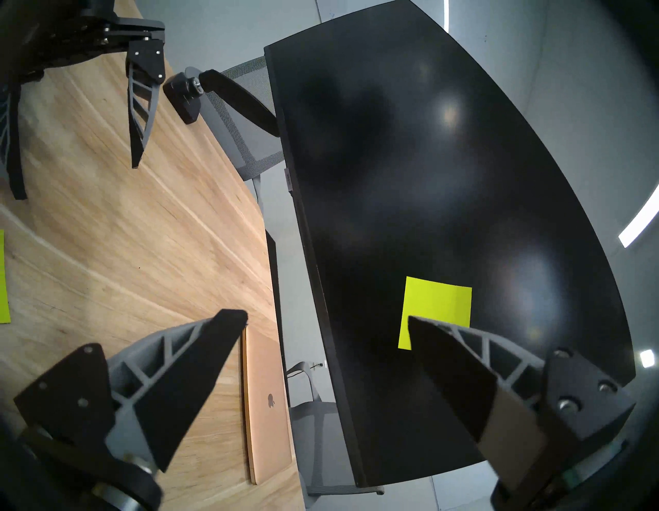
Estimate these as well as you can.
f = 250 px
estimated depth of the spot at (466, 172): 31 centimeters.
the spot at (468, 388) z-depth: 7 centimeters.
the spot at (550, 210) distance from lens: 26 centimeters.
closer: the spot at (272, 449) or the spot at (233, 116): The spot at (272, 449).
